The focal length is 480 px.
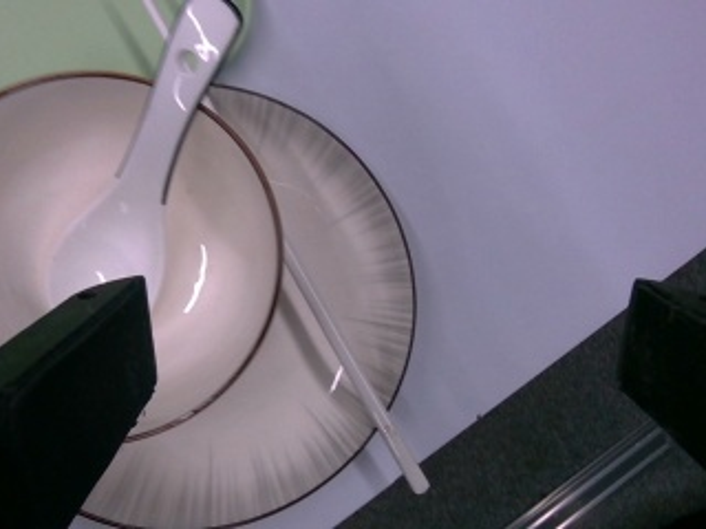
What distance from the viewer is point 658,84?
26.0 centimetres

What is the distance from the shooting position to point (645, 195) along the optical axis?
259mm

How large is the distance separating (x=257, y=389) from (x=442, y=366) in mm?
90

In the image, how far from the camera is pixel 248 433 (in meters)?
0.21

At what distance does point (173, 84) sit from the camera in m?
0.14

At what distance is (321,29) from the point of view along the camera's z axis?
22.6 cm

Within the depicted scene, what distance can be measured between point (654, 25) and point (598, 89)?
49 millimetres

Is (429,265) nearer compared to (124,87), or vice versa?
(124,87)

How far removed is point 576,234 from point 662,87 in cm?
9.5

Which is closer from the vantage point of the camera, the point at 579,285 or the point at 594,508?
the point at 579,285

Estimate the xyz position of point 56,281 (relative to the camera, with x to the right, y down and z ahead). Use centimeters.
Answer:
(-11.2, 0.6, 17.8)

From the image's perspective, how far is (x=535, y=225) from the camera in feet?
0.81

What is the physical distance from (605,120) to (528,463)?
2.772 ft

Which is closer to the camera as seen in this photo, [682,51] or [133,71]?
[133,71]

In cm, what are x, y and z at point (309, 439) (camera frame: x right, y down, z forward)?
(-1.9, 7.8, 21.4)

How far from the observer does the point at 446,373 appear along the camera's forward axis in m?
0.24

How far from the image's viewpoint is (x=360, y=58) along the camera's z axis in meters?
0.23
